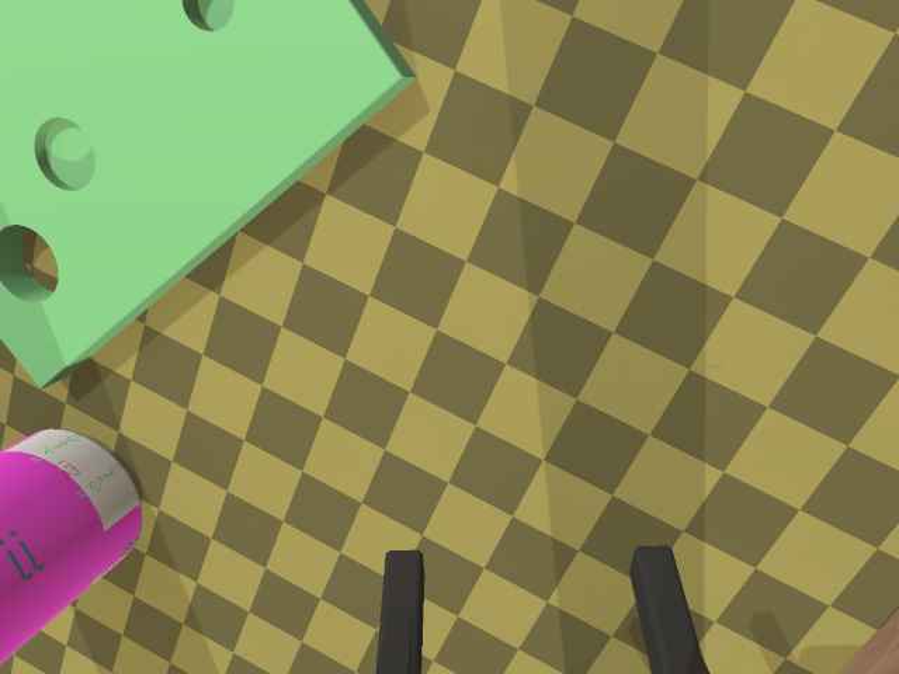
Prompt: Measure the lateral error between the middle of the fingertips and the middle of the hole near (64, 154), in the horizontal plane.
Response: Approximately 19 cm.

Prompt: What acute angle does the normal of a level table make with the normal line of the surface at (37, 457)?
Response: Approximately 90°.

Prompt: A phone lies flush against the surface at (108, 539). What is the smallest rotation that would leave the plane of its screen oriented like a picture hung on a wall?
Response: Approximately 0°.

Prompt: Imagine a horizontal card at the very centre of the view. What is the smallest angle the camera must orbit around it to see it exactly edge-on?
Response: Approximately 66°.

